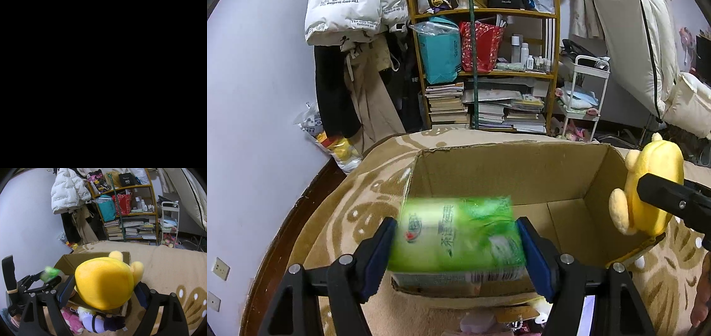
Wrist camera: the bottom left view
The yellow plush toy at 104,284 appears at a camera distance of 8.3 cm.
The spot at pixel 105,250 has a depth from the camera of 43.2 cm.
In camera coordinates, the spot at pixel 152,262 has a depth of 26.9 cm.
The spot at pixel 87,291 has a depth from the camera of 8.9 cm.
